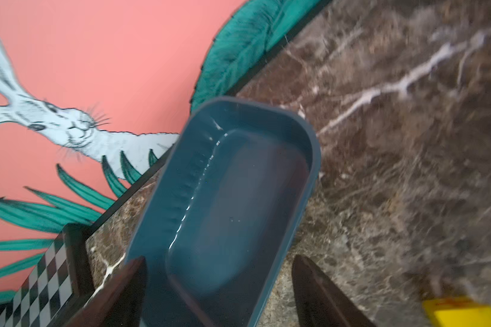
Measure how far the yellow cube at (450, 312) is from the gripper's fingertips. [meters] Digits only.
0.166
